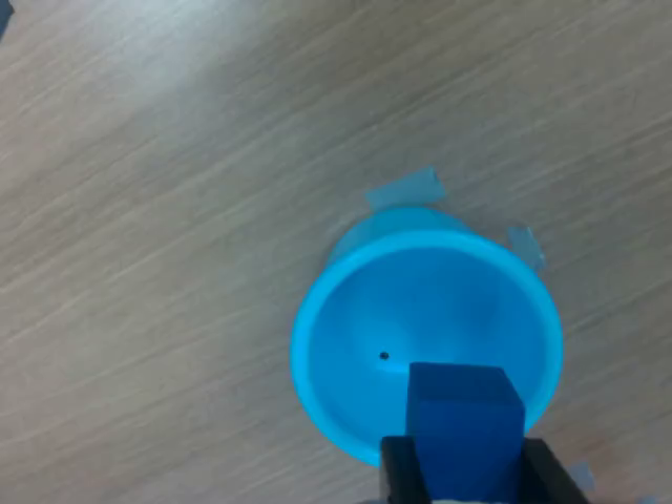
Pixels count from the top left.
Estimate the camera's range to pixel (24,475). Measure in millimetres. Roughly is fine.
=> 344
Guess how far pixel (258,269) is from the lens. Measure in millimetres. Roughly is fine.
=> 307
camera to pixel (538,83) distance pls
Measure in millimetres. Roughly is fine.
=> 279
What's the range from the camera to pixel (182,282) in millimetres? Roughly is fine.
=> 310
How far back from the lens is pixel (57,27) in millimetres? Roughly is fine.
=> 276
